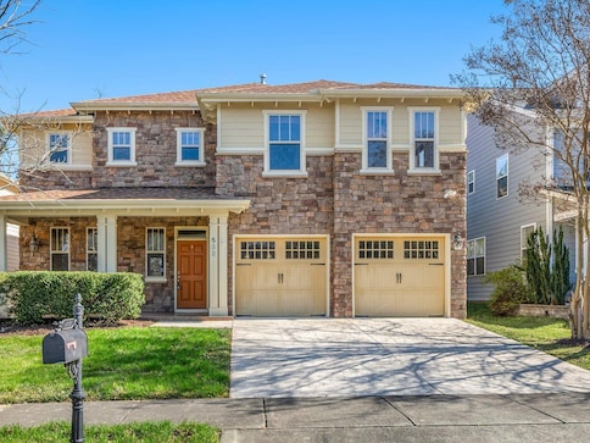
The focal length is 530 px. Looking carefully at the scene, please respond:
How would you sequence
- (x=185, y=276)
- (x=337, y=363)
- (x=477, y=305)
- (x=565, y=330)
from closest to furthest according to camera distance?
(x=337, y=363)
(x=565, y=330)
(x=185, y=276)
(x=477, y=305)

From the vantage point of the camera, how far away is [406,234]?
14324 millimetres

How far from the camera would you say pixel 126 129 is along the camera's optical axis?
50.8 ft

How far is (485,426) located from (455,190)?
949cm

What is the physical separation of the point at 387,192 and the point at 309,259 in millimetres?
2748

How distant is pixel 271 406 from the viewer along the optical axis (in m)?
6.28

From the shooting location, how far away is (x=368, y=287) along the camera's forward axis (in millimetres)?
14492

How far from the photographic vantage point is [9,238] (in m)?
19.8

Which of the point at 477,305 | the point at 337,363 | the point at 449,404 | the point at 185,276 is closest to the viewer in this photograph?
the point at 449,404

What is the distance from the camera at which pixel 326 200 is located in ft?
47.3

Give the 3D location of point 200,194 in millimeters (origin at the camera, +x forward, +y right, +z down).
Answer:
(14229, -2539, -721)

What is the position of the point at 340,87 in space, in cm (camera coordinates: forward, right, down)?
(1579, 133, -394)

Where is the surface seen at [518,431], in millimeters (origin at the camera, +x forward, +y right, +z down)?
(5510, 2246, 2110)

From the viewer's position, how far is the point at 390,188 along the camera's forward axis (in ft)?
46.9

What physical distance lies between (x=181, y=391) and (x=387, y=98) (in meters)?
9.93

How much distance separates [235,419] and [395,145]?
10.1 meters

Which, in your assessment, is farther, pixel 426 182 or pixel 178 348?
pixel 426 182

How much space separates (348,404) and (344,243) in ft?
25.8

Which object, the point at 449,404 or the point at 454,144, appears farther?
the point at 454,144

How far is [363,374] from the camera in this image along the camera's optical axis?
26.6 feet

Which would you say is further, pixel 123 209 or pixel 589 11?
pixel 123 209

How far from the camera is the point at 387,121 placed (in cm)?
1435

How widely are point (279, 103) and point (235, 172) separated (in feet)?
7.18
